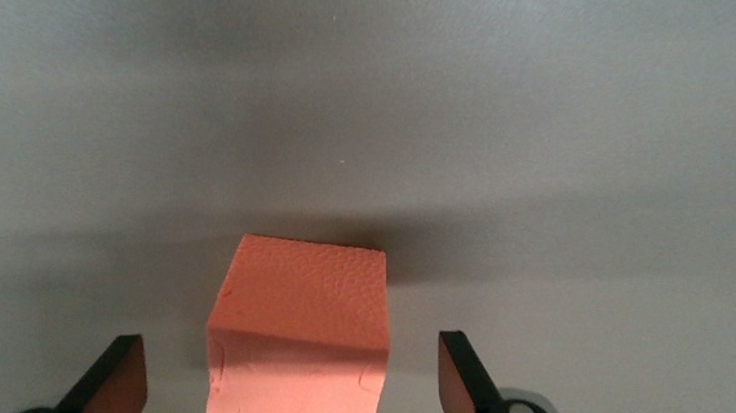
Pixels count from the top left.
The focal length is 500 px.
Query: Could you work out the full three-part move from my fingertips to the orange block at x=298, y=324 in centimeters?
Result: Looks like 0.2 centimetres to the right, 1.0 centimetres up and 0.8 centimetres back.
